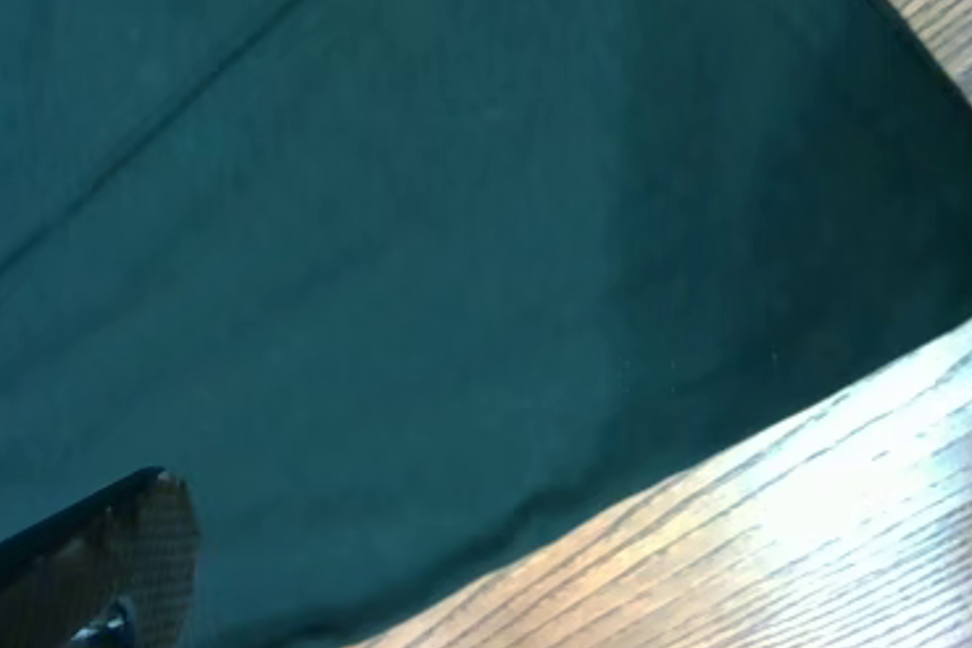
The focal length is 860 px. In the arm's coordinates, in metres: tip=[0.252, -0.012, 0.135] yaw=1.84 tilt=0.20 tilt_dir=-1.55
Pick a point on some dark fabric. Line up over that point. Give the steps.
Dark fabric: at (378, 156)
Going straight down, the gripper lands at: (700, 138)
Offset right in the image ≈ -0.093 m
Offset up in the image ≈ -0.013 m
Image right, in the arm's axes = (cos(yaw), sin(yaw)) = (cos(1.84), sin(1.84)) = (-0.266, 0.964)
Image up, in the arm's axes = (-sin(yaw), cos(yaw)) = (-0.964, -0.266)
Move = offset right · image right + offset up · image up = -0.093 · (-0.266, 0.964) + (-0.013) · (-0.964, -0.266) = (0.037, -0.086) m
New position = tip + move = (0.252, -0.012) + (0.037, -0.086) = (0.289, -0.098) m
Length of the move = √(0.037² + (-0.086)²) = 0.094 m
Already lined up (within 0.02 m)? 0.094 ≥ 0.02, so no
